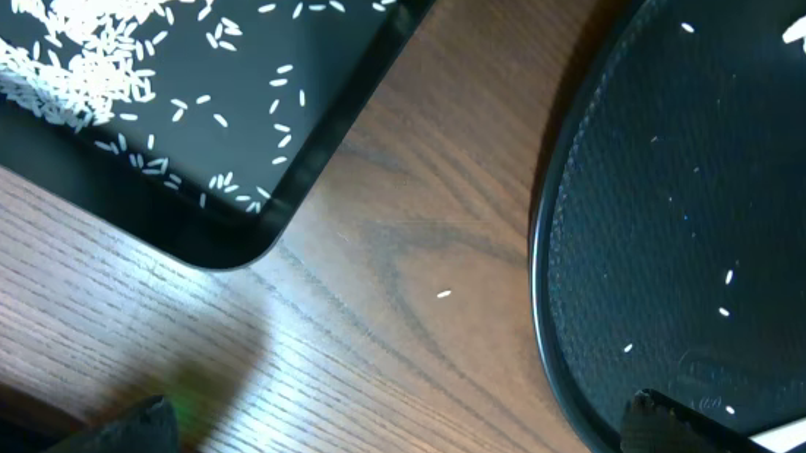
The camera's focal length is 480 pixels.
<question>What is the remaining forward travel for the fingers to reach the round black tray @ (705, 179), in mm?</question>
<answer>161 millimeters</answer>
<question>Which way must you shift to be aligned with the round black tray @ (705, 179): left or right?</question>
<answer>Right</answer>
